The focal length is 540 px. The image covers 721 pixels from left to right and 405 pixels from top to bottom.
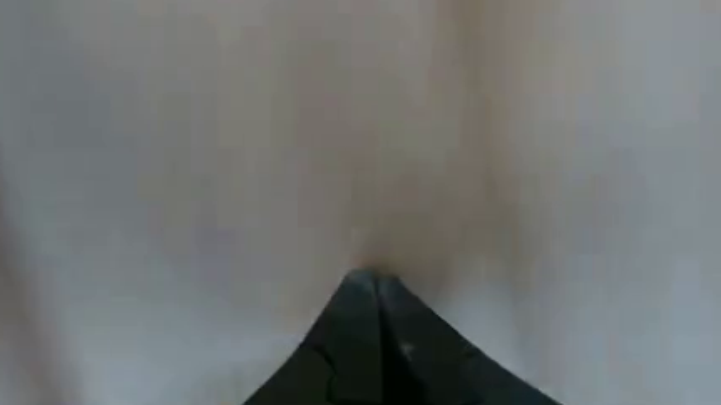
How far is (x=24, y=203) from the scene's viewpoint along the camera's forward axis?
9.3 centimetres

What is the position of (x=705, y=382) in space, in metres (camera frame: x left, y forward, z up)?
(-0.068, 0.109, -0.035)

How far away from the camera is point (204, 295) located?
9.9 centimetres

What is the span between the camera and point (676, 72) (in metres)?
0.10

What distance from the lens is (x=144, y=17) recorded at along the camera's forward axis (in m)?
0.09

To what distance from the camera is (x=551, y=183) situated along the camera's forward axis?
0.332ft

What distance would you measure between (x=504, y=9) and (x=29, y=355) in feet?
0.35

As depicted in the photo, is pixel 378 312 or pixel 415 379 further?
pixel 378 312

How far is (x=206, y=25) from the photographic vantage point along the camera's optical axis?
0.09 m

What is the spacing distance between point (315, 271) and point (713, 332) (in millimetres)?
77

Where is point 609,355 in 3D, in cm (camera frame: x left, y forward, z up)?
(-4.8, 10.6, -2.9)

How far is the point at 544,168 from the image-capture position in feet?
0.33

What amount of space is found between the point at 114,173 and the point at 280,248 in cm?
3.2

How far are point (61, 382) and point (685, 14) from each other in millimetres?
133

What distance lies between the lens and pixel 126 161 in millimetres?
94

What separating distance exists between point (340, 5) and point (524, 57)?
3.3 cm

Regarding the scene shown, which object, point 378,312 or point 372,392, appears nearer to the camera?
point 372,392

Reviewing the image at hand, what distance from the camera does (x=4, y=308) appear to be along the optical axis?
0.317 feet

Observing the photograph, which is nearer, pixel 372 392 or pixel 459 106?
pixel 372 392

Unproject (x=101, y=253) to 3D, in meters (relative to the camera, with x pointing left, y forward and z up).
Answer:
(0.048, 0.096, -0.009)

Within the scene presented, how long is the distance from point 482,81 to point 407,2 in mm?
19
